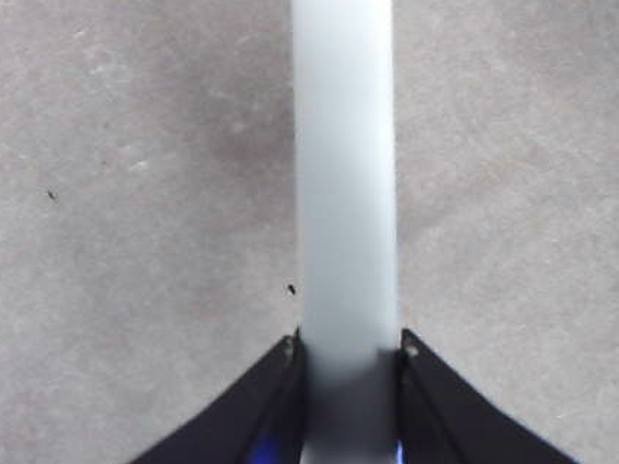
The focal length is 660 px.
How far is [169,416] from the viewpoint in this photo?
0.991 feet

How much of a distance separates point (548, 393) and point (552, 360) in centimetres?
1.5

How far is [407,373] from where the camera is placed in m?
0.111

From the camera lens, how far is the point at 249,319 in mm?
310

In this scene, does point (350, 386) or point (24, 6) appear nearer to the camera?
point (350, 386)

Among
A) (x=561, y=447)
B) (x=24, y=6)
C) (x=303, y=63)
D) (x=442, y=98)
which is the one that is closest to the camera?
(x=303, y=63)

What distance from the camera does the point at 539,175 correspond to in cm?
31.7

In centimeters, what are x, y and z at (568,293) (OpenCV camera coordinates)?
(12.2, 2.9, 30.5)

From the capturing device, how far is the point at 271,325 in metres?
0.309

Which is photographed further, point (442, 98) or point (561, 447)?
point (442, 98)

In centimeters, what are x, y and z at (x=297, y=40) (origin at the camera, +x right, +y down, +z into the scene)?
(-0.2, -3.3, 11.4)

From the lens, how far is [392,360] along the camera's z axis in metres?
0.116

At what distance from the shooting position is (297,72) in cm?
11.5

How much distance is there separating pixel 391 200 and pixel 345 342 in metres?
0.026

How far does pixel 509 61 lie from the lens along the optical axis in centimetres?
33.1

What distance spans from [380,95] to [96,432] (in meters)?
0.245

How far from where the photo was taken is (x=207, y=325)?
12.21 inches

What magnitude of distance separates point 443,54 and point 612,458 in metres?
0.208

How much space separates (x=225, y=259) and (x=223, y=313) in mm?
25

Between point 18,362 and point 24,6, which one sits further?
point 24,6

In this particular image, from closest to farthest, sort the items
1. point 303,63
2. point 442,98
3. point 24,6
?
1. point 303,63
2. point 442,98
3. point 24,6

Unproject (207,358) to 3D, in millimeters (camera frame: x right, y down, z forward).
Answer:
(-46, 58, 307)

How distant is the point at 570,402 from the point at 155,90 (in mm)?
248
